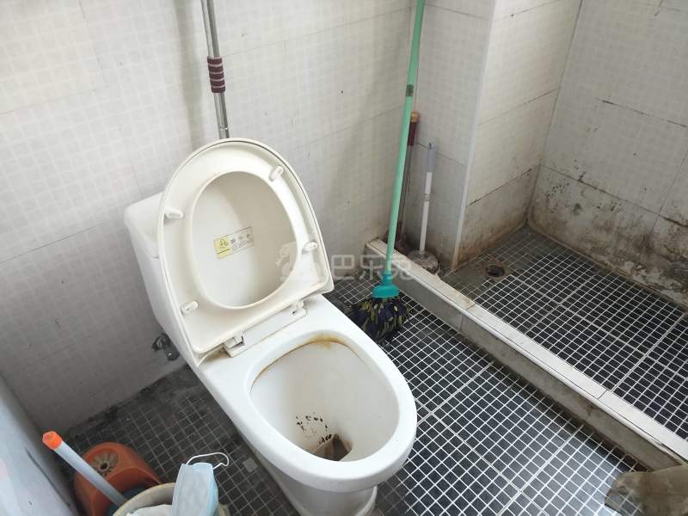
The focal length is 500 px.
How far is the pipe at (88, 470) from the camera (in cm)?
104.8
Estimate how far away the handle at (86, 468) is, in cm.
104.8
